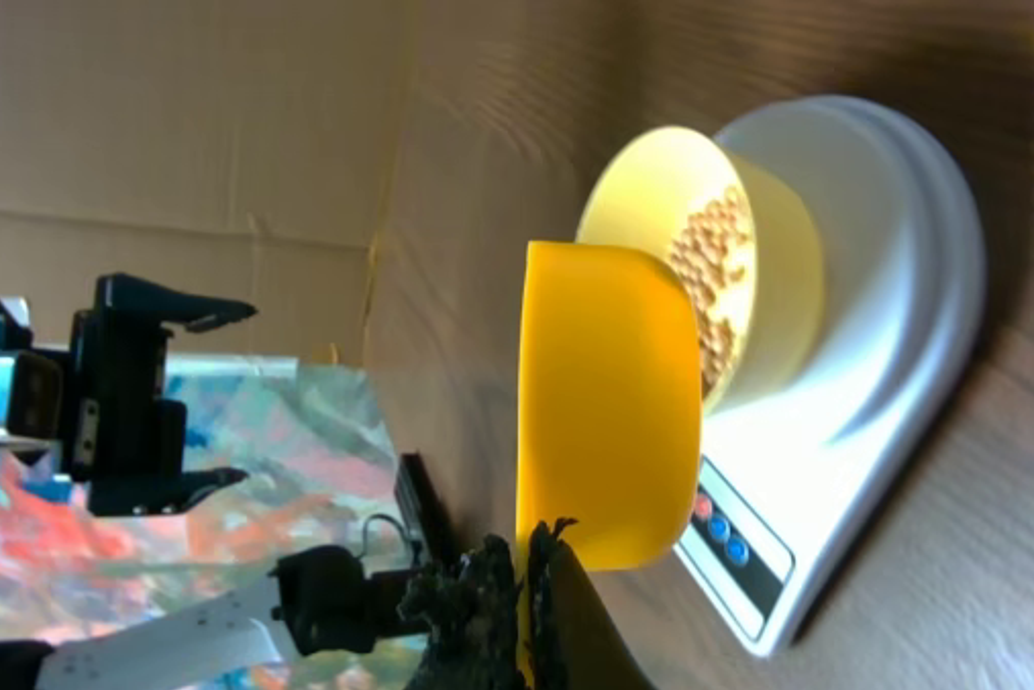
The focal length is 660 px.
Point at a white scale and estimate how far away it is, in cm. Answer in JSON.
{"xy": [804, 450], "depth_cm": 25.4}
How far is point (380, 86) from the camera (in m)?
0.924
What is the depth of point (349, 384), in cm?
115.5
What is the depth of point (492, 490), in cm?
59.1
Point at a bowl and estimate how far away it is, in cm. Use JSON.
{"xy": [674, 172], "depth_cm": 27.7}
